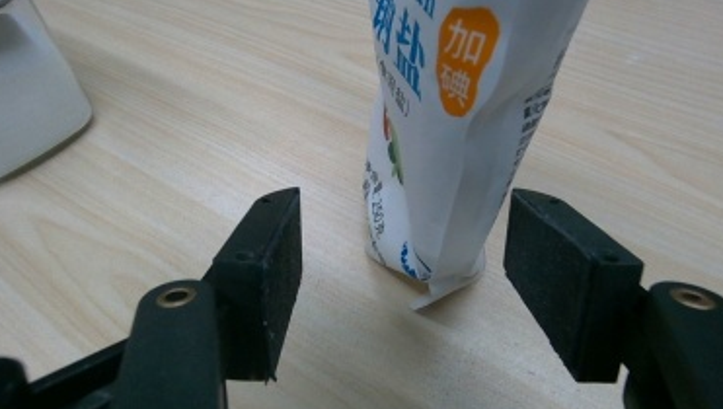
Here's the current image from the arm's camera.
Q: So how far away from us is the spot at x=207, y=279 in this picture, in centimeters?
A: roughly 7.3 cm
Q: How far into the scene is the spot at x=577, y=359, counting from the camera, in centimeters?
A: roughly 7.5 cm
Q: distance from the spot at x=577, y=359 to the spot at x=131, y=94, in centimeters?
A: roughly 24.4 cm
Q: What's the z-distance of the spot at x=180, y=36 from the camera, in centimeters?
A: roughly 27.1 cm
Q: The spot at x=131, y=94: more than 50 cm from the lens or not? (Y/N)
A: N
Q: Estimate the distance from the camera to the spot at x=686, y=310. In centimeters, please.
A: roughly 6.2 cm
